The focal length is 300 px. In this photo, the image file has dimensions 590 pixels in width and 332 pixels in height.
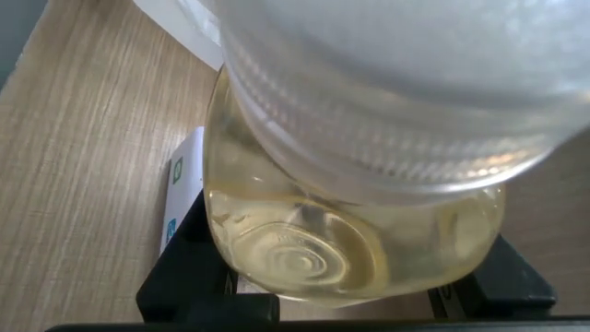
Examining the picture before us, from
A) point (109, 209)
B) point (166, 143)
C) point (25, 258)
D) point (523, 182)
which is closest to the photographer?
point (25, 258)

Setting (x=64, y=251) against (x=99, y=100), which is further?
(x=99, y=100)

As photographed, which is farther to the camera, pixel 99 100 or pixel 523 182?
pixel 523 182

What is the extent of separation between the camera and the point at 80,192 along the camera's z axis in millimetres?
198

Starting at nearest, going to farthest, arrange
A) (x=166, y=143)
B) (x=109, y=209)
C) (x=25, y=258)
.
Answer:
(x=25, y=258)
(x=109, y=209)
(x=166, y=143)

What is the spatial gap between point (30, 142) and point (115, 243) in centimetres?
8.4

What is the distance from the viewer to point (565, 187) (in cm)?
32.0

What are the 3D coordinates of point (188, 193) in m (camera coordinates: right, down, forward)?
(-0.066, 0.018, 0.192)

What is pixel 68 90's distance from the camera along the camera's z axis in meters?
0.219

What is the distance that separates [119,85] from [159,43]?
0.063m

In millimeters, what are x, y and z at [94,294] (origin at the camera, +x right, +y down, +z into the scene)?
(-119, 78, 180)

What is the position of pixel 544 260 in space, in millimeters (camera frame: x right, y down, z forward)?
(272, 104, 325)

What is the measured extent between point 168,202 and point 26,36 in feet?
0.525

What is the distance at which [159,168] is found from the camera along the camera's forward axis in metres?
0.233

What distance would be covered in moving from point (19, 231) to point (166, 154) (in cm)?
10.0

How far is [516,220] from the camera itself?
355 mm

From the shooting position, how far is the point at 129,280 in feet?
0.632

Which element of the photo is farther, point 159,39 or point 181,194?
point 159,39

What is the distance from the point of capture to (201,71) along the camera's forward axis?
0.295m

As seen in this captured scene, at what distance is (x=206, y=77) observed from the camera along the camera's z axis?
0.973 feet

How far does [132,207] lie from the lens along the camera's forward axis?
0.211m

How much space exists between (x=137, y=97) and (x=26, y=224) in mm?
119

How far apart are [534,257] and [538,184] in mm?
82
